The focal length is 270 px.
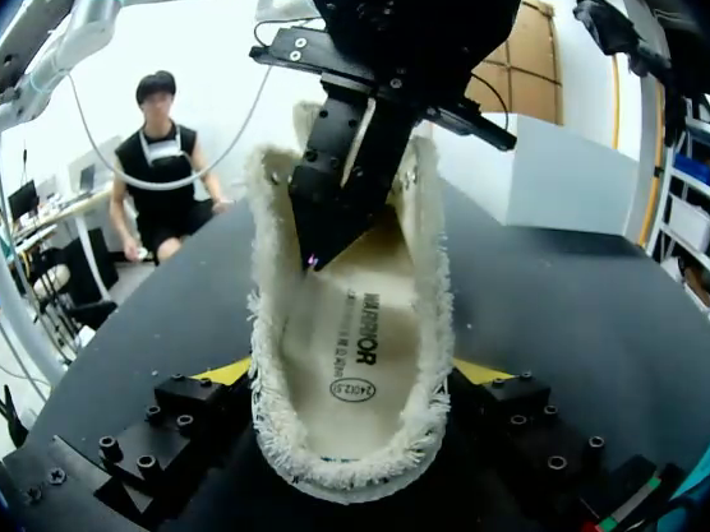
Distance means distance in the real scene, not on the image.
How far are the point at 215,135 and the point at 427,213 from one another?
5.503 feet

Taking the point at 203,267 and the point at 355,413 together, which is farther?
the point at 203,267

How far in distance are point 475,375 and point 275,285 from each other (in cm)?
8.4

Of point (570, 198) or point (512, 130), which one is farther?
point (570, 198)

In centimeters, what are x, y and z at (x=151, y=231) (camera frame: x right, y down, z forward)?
(-92.9, -16.0, 97.6)

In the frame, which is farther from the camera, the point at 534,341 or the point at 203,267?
the point at 203,267

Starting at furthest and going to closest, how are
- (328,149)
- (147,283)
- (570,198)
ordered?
(570,198), (147,283), (328,149)

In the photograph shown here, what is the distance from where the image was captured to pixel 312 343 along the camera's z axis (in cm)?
11.6

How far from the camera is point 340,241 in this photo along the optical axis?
0.13 meters

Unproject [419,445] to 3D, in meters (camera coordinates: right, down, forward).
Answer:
(0.017, 0.048, 0.060)

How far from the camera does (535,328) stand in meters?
0.15

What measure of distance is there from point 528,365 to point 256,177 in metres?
0.17

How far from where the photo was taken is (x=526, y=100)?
1040 mm

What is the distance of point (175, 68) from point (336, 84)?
187.0 centimetres

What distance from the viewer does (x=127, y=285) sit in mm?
1441

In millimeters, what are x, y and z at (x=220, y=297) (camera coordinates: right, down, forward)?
(-100, 23, 183)

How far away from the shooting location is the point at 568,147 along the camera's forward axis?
24.4cm

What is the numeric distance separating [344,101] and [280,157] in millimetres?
42

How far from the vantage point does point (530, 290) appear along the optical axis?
0.603 feet

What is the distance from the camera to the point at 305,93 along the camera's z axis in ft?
4.01

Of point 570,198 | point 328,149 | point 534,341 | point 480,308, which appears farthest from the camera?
point 570,198

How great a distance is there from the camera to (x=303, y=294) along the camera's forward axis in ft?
0.44
